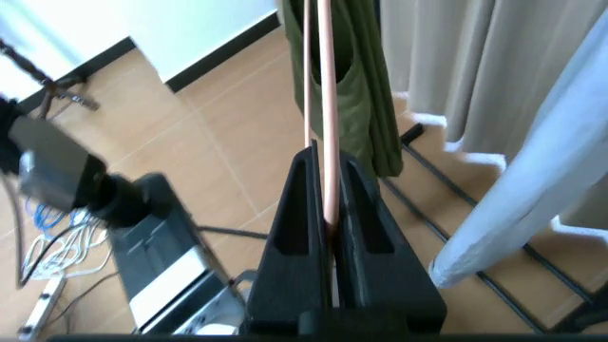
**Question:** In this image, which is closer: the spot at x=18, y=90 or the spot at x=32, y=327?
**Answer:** The spot at x=32, y=327 is nearer the lens.

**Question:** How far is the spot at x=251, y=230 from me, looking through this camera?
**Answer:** The depth is 4.1 ft.

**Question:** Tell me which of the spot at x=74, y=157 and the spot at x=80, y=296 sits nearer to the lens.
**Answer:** The spot at x=74, y=157 is the nearer one.

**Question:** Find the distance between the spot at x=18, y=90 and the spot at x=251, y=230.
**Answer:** Looks like 7.1 ft.

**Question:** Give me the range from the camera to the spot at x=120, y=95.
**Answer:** Roughly 6.8 ft from the viewpoint.

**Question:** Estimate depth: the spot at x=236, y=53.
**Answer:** Close to 6.1 ft.

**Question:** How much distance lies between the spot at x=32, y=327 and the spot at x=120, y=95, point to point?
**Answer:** The distance is about 4.7 ft.

